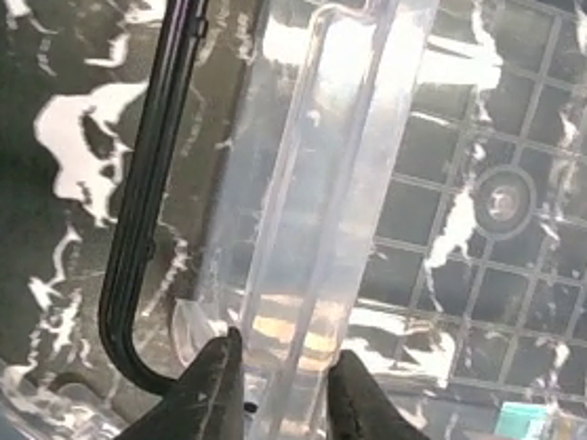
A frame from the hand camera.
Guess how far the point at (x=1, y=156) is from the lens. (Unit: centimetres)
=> 23.6 centimetres
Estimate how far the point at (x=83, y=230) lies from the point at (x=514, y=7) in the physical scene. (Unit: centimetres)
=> 15.4 centimetres
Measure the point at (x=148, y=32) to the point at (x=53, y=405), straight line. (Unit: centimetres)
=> 11.7 centimetres
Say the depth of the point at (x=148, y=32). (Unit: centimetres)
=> 24.0 centimetres
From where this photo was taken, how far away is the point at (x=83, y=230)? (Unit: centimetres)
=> 24.6 centimetres
